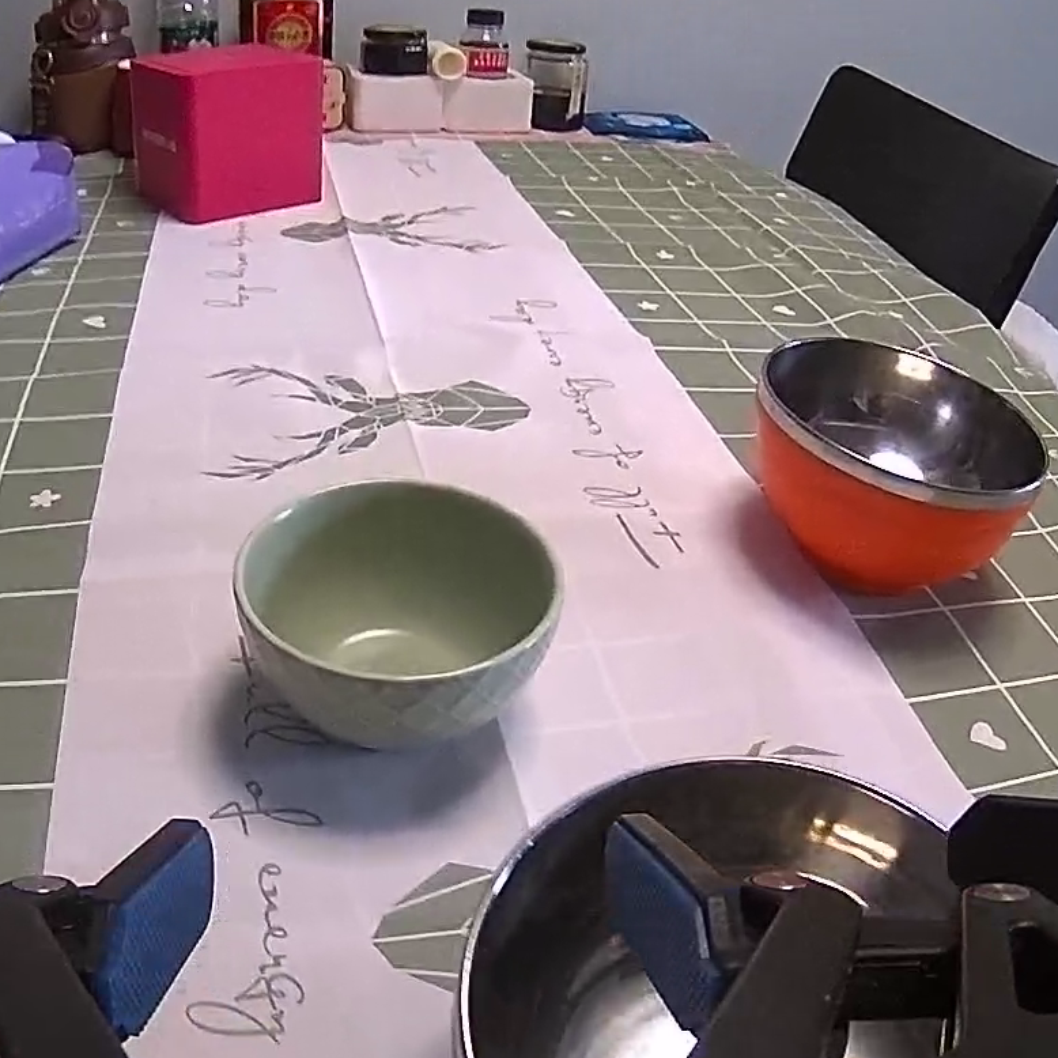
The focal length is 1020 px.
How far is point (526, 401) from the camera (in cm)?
50.5
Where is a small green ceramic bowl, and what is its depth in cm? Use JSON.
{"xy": [400, 612], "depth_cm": 34.9}
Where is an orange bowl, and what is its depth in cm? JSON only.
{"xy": [936, 507], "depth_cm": 33.1}
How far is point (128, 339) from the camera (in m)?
0.553
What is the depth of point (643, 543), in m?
0.411
